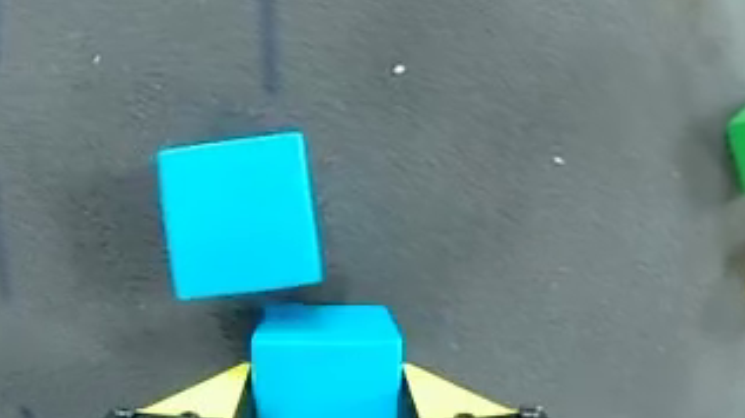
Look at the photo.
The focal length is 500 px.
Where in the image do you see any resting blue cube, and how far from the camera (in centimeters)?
x=238, y=212, 9.5 cm
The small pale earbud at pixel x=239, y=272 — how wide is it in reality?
I'd need a view that shows the small pale earbud, and this one doesn't.
